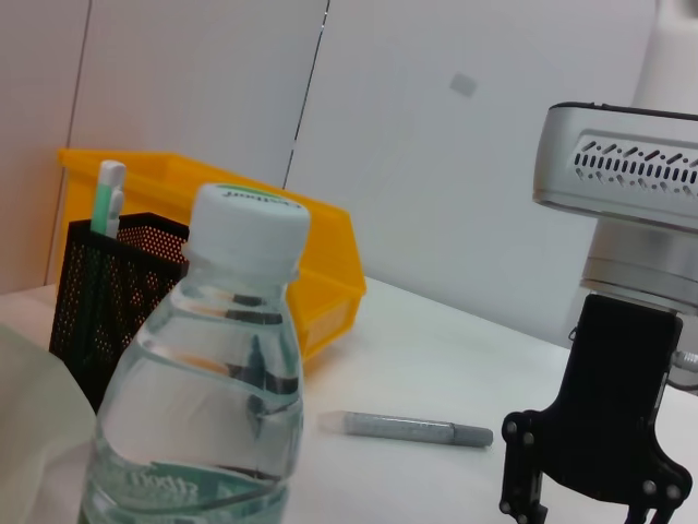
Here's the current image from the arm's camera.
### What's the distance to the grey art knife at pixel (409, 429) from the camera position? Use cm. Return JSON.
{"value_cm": 45.8}

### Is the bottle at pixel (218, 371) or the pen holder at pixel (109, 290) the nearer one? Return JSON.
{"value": "bottle"}

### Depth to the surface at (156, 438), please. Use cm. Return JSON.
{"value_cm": 16.8}

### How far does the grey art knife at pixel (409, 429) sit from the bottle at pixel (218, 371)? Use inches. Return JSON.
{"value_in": 12.2}

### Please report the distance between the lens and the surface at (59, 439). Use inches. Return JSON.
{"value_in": 11.0}

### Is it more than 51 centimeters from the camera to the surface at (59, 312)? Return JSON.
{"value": false}

